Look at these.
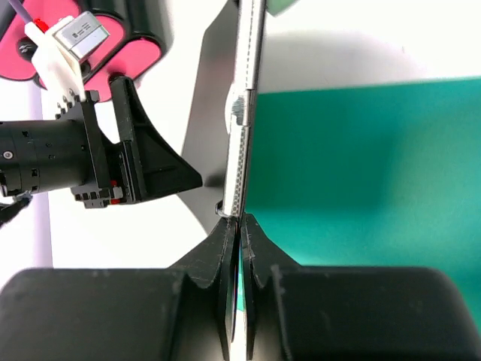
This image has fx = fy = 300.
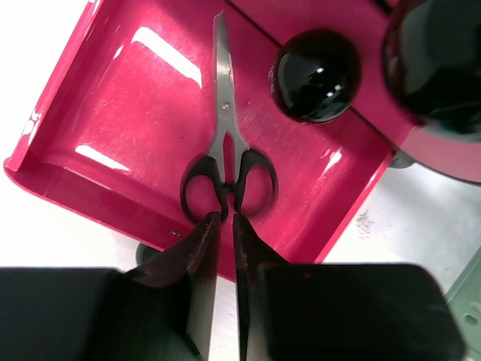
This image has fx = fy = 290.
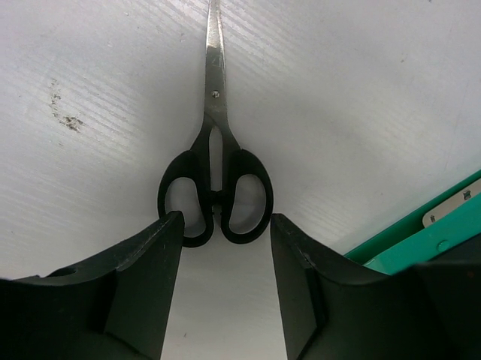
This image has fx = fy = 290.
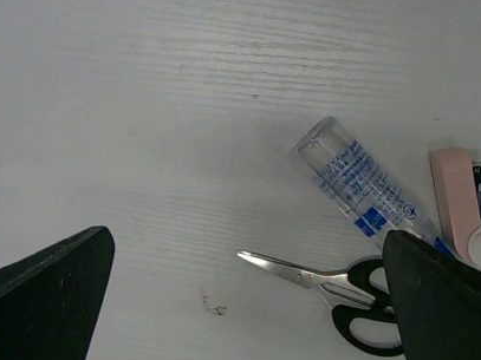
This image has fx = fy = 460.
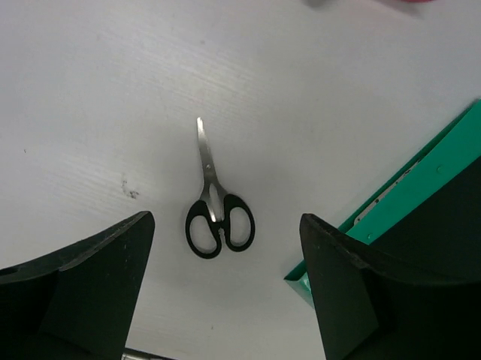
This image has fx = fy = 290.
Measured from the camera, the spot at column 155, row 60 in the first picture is 446 millimetres away.
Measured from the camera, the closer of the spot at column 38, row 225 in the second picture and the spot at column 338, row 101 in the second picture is the spot at column 338, row 101 in the second picture.
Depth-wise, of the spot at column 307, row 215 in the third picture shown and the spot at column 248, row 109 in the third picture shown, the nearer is the spot at column 248, row 109 in the third picture shown.
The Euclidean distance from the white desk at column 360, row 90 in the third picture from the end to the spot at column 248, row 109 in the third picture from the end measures 56 millimetres.
